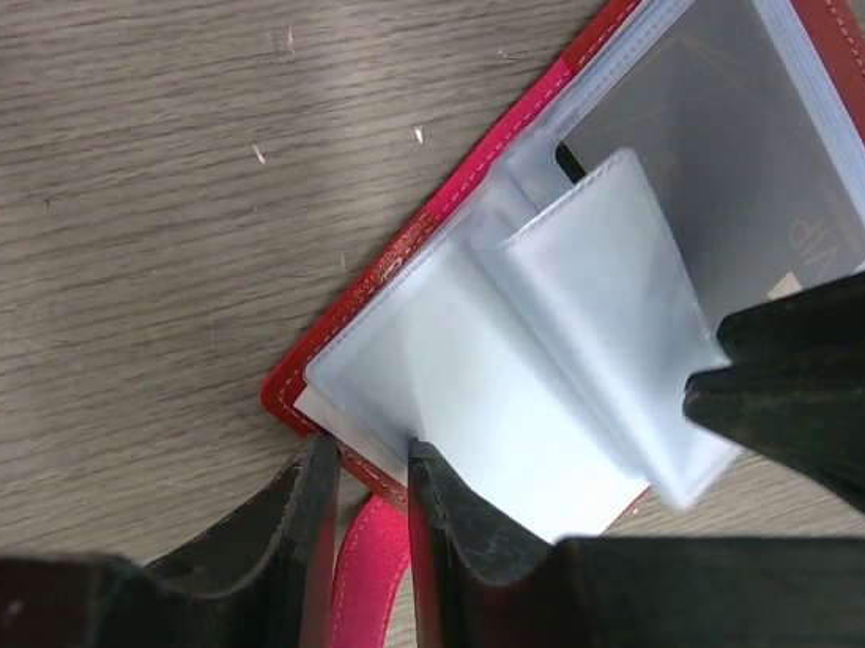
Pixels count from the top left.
The grey credit card is positioned to the gripper's right.
The forward distance from the fingertips along the tool axis to the grey credit card is 5.3 cm.
